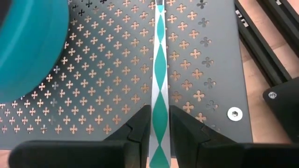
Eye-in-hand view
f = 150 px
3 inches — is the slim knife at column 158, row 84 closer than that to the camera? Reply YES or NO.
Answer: NO.
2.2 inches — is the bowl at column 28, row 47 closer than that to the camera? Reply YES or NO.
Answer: NO.
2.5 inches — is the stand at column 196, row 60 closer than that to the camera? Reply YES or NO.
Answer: NO.
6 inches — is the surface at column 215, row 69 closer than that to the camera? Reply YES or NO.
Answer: YES.
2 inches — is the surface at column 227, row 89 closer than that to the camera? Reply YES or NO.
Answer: NO.
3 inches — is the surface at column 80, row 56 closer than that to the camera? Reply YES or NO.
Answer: NO.
